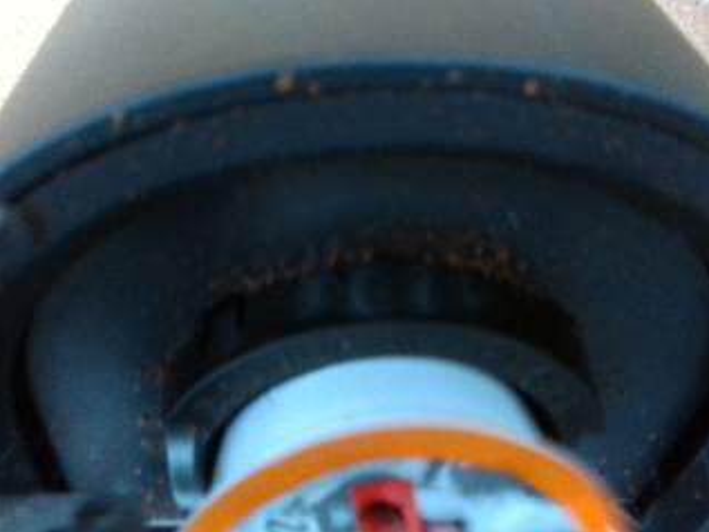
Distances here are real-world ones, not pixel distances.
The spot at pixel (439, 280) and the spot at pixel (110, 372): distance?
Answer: 44 millimetres.
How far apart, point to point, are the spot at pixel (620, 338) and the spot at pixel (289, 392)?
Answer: 43 millimetres.
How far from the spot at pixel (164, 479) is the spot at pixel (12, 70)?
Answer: 303 millimetres.
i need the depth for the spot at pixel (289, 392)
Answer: 78 millimetres.
